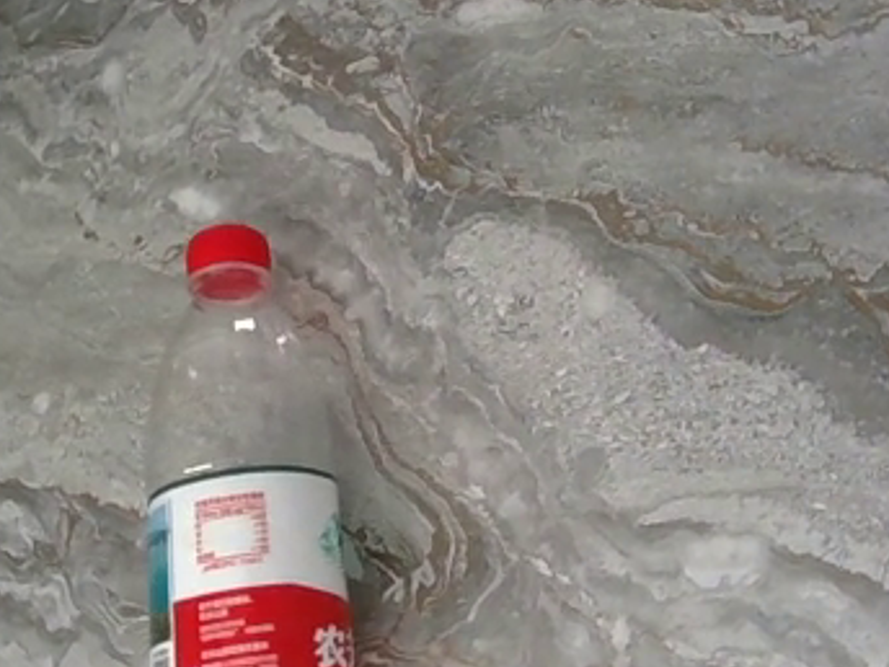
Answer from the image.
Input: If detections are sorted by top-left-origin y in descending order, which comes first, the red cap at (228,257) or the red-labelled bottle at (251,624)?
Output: the red-labelled bottle
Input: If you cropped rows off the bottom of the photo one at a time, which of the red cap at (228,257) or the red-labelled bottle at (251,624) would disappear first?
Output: the red-labelled bottle
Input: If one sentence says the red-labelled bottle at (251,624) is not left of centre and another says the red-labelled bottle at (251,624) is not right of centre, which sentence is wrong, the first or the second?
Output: the first
